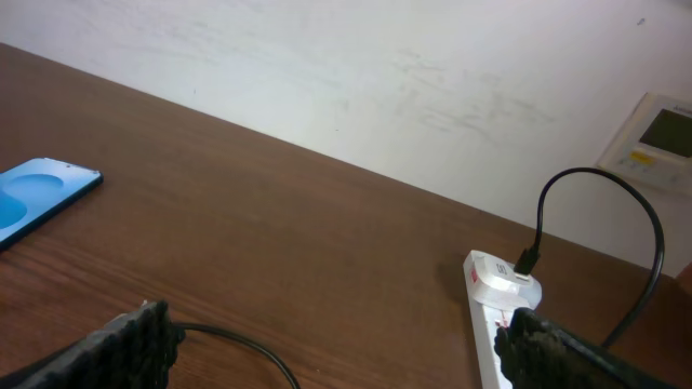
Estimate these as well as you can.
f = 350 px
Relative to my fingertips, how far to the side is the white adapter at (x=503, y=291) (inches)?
6.2 in to the right, roughly.
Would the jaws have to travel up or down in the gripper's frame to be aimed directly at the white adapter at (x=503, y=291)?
It's down.
